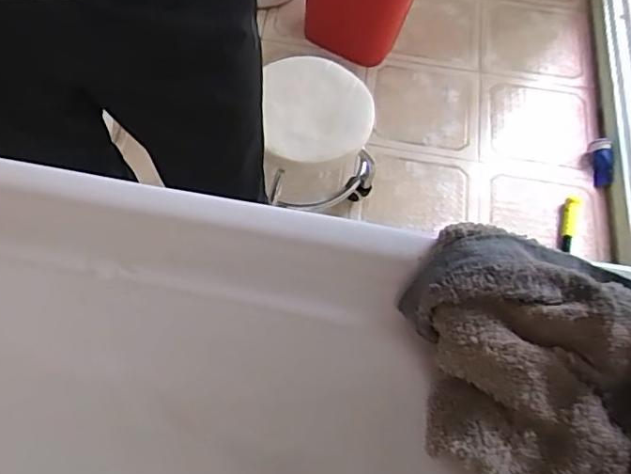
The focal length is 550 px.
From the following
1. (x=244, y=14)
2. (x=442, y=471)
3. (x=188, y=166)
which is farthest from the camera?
(x=188, y=166)

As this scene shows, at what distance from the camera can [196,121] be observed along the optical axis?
606 mm

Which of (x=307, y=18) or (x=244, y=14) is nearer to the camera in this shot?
(x=244, y=14)

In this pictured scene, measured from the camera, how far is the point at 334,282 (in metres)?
0.332

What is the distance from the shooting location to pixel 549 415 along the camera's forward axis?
0.293 meters

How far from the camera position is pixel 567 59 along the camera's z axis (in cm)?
167.2

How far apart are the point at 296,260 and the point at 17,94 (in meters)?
0.381

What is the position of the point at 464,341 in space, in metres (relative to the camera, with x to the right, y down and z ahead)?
(0.073, 0.054, 0.290)

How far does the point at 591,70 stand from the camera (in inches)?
63.88

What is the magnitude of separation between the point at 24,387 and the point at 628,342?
0.380m

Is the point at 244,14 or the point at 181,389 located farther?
the point at 244,14

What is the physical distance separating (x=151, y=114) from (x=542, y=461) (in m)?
0.485

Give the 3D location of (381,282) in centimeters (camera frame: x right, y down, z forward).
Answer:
(3.7, 2.7, 32.8)

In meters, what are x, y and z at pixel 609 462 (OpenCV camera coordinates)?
(0.140, 0.110, 0.286)

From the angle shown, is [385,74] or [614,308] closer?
[614,308]

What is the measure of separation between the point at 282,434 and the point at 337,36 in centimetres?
130.1

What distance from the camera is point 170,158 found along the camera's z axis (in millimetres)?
622

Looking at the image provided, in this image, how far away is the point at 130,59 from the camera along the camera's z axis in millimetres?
543

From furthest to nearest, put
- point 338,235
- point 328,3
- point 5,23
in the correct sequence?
point 328,3 > point 5,23 > point 338,235

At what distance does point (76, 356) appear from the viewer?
1.261 ft

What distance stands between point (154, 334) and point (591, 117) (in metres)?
1.446

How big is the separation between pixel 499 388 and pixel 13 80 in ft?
1.651

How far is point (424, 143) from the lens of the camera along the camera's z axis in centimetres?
143.2
